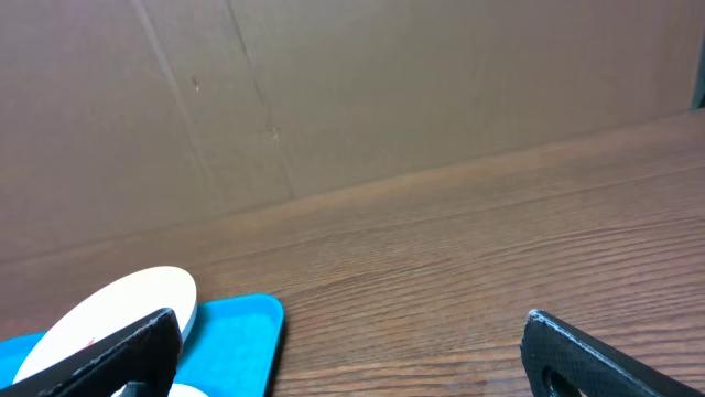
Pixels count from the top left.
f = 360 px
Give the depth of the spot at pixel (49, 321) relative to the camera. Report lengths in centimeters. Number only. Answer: 49.4
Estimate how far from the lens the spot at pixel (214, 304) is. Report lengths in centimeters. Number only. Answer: 40.5
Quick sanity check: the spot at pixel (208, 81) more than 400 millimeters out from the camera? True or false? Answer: True.
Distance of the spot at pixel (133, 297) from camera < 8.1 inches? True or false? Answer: False.
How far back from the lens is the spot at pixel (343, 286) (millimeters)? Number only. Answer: 401
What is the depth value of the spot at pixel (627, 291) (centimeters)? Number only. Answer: 29.8
